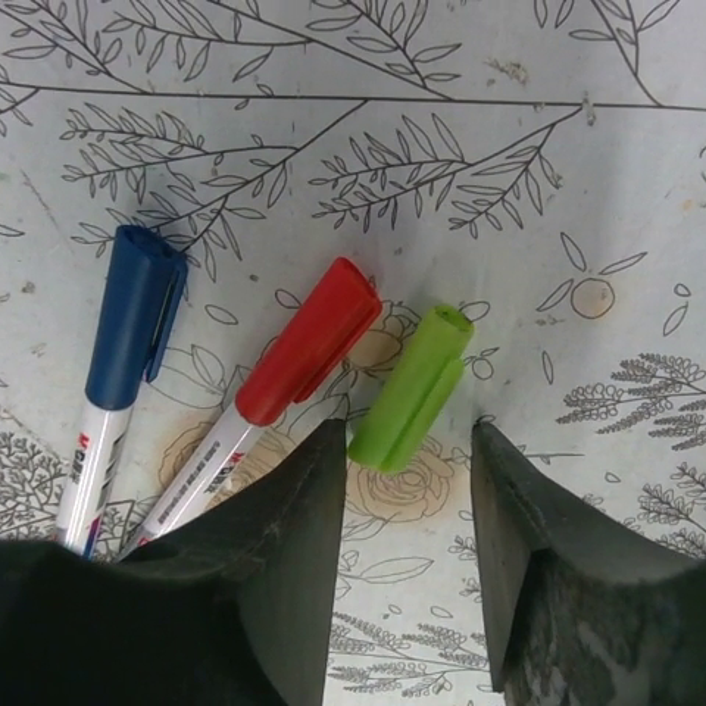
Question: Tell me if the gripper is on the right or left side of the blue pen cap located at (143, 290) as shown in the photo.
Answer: right

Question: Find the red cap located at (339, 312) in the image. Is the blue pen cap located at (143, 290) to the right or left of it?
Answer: left

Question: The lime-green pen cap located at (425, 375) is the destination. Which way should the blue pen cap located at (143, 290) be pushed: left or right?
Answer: right

